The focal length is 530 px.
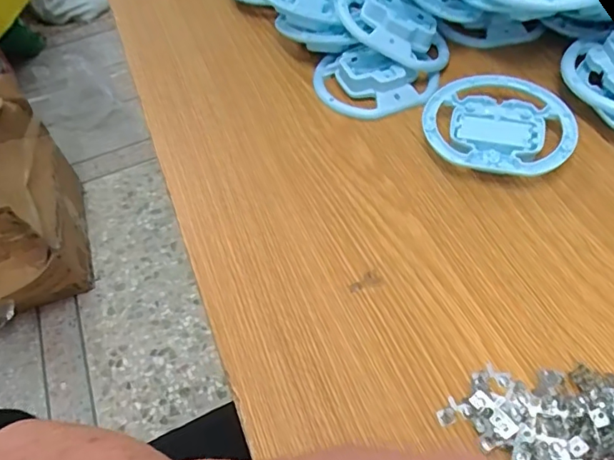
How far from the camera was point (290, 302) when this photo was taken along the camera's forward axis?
12.87 inches

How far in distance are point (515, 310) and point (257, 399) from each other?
158 millimetres

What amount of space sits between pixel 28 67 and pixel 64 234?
1.073 meters

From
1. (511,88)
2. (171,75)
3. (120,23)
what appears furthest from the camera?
(120,23)

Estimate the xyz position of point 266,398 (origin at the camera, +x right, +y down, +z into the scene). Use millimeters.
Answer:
(-22, 91, 286)

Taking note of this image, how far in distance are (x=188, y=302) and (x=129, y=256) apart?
0.255 metres

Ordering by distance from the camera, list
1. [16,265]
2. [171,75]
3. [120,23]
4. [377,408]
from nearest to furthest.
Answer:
[377,408] < [171,75] < [120,23] < [16,265]

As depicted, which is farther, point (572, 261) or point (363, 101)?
point (363, 101)

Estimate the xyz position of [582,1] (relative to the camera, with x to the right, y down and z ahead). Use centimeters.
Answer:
(20.7, -17.2, 39.6)

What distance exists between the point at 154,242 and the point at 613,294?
1.232 m

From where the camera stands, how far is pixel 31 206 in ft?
4.026

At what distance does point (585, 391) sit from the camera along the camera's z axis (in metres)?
0.273

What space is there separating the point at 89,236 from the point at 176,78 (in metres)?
1.104

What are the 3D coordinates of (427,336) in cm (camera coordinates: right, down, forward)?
(6.9, 6.2, 30.4)

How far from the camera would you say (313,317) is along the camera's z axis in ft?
1.045

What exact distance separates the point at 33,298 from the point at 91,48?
173.5cm

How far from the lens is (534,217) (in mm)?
354

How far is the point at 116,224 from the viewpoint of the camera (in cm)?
144.3

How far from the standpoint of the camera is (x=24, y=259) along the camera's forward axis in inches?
44.69

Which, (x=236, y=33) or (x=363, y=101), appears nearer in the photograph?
(x=363, y=101)

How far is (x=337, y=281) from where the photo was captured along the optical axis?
1.093ft

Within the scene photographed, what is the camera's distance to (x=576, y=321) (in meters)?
0.304

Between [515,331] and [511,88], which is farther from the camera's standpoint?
[511,88]
